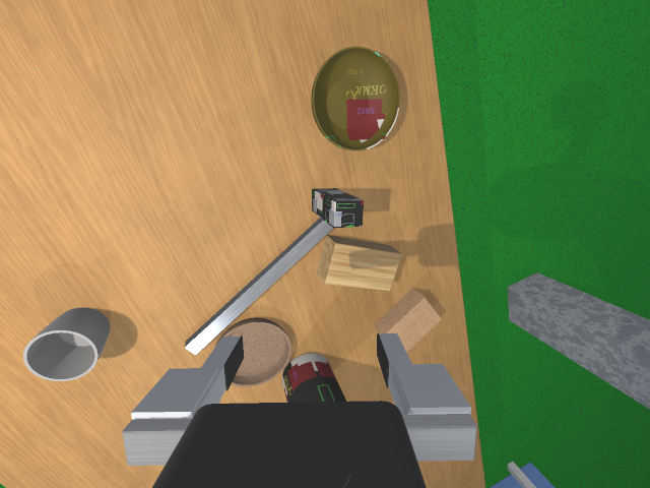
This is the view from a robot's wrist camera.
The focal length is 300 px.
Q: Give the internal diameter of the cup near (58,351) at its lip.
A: 0.048 m.
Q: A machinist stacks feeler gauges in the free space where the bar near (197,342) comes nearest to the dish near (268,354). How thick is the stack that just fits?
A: 0.005 m.
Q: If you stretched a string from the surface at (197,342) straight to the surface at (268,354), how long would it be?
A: 0.088 m.
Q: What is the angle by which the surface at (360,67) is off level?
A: 38 degrees.
